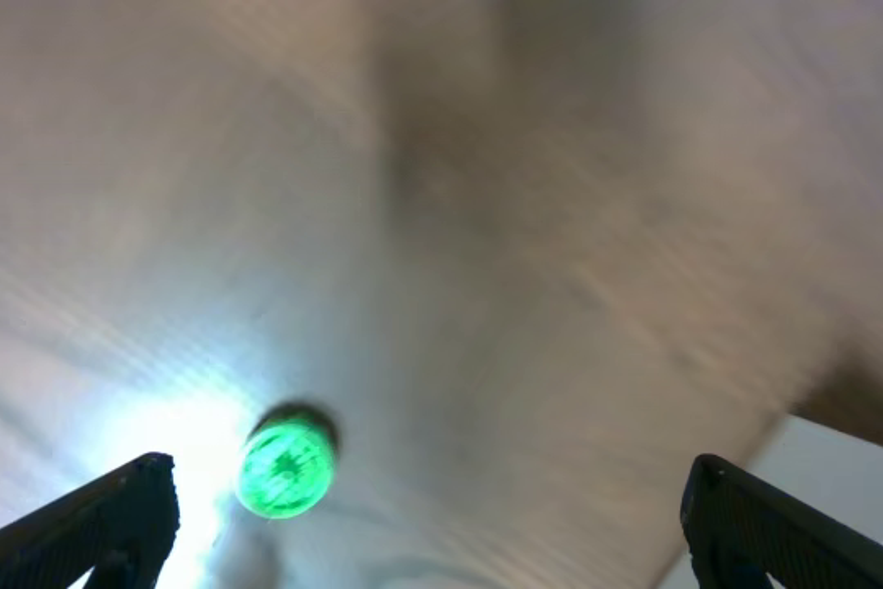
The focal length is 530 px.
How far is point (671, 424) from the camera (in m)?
0.35
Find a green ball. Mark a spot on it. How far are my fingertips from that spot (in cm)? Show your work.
Where the fingertips would meet: at (417, 484), depth ≈ 9.5 cm
Green ball: at (285, 475), depth ≈ 29.3 cm
Forward = object depth − fingertip depth = 29.3 − 9.5 = 19.8 cm
Right of the fingertips ≈ -7.5 cm
Down from the fingertips ≈ 6.6 cm
Straight-line distance = √(forward² + right² + down²) = √(19.8² + (-7.5)² + 6.6²) = 22.2 cm
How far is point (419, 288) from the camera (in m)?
0.32
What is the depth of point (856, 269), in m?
0.37
